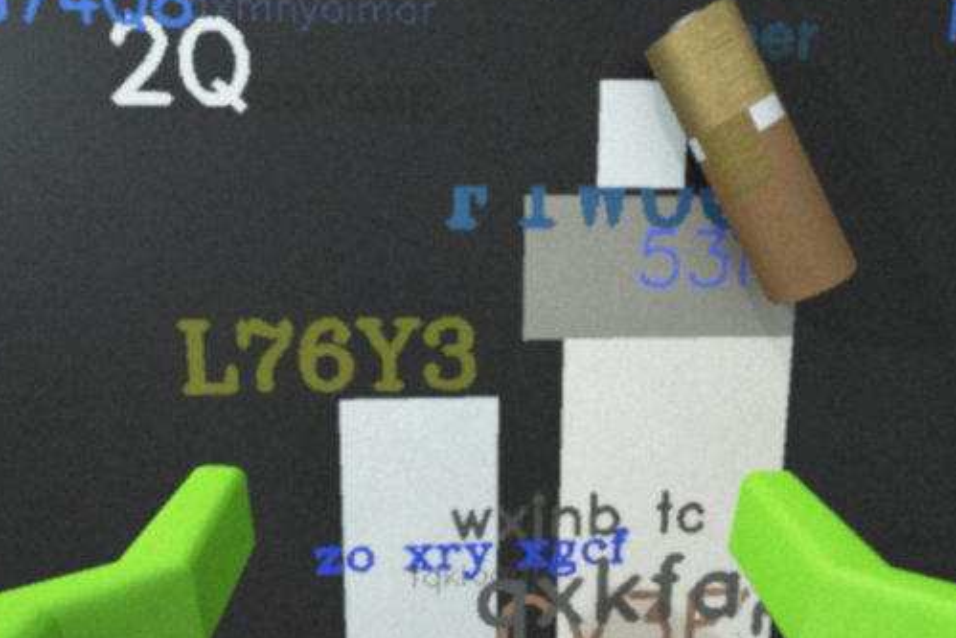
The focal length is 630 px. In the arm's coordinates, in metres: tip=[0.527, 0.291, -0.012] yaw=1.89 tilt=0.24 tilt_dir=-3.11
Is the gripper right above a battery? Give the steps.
Battery: at (751, 154)
Spot straight below the gripper: (466, 441)
Offset right in the picture ≈ 0.063 m
Offset up in the picture ≈ 0.072 m
Picture right, in the arm's axes = (cos(yaw), sin(yaw)) = (cos(1.89), sin(1.89)) = (-0.314, 0.949)
Picture up, in the arm's axes = (-sin(yaw), cos(yaw)) = (-0.949, -0.314)
Move = offset right × picture right + offset up × picture up = 0.063 × (-0.314, 0.949) + 0.072 × (-0.949, -0.314) = (-0.088, 0.037) m
Goal = tip + move = (0.527, 0.291) + (-0.088, 0.037) = (0.439, 0.328) m
Distance to move = √((-0.088)² + 0.037²) = 0.095 m
Lined up (within 0.02 m)? 0.095 ≥ 0.02, so no
